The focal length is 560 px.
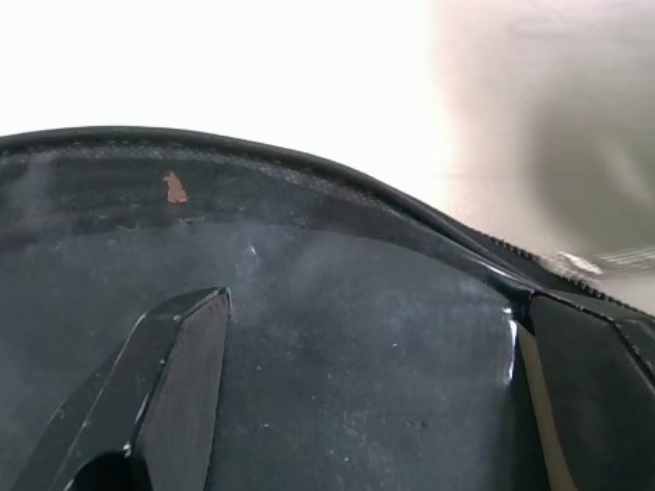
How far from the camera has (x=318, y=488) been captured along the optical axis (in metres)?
0.093

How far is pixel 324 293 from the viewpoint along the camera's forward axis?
0.111m

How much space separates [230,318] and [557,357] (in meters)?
0.060

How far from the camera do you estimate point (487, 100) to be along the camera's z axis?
0.531 feet

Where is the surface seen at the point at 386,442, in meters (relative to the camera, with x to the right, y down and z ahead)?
(0.011, 0.036, 0.098)

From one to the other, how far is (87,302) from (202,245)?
0.081 ft

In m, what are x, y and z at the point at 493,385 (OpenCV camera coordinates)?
(0.031, 0.027, 0.103)

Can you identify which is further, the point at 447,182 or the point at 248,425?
the point at 447,182

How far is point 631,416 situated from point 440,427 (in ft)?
0.126

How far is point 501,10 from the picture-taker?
188 mm

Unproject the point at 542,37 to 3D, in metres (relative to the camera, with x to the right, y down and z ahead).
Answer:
(0.071, -0.069, 0.181)

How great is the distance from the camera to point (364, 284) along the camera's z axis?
112mm

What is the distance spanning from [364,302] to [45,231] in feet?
0.218

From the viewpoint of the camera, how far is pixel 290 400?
0.329 feet

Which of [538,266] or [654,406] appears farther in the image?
[538,266]

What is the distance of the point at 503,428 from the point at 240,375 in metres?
0.049

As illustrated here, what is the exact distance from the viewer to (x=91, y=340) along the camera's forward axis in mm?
104

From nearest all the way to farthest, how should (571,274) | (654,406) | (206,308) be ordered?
1. (654,406)
2. (206,308)
3. (571,274)

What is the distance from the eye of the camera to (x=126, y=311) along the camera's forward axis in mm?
108

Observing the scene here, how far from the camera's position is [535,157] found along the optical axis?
148 mm

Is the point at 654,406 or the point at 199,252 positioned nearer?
the point at 654,406

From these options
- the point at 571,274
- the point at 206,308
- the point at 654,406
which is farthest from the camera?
the point at 571,274
